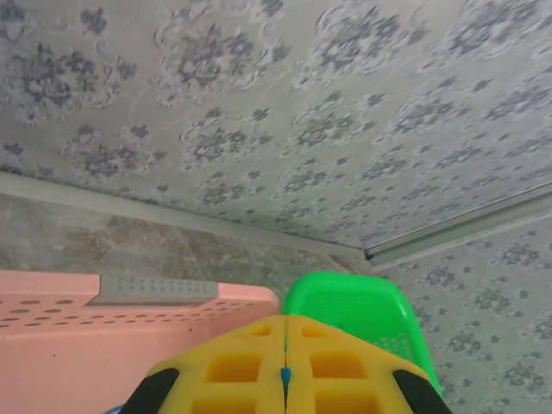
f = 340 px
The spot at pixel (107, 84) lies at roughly 0.198 metres from the camera.
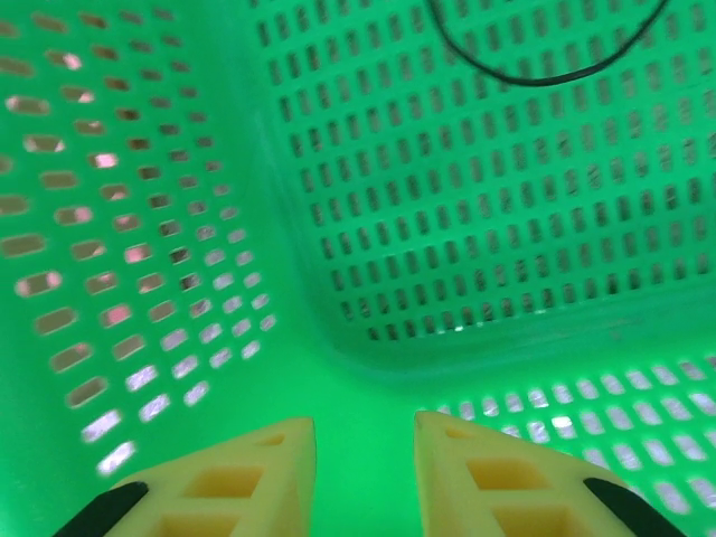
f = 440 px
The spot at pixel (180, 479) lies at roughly 0.066 metres from the camera.
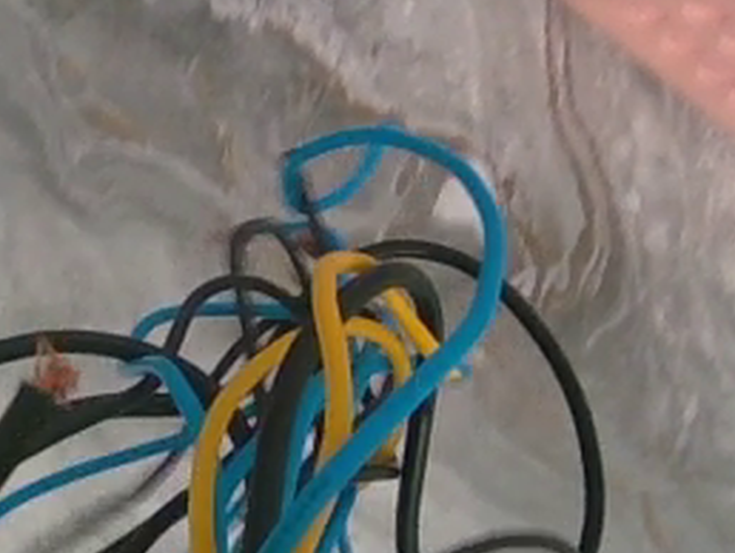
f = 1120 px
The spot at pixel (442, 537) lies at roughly 0.273 metres from the camera.
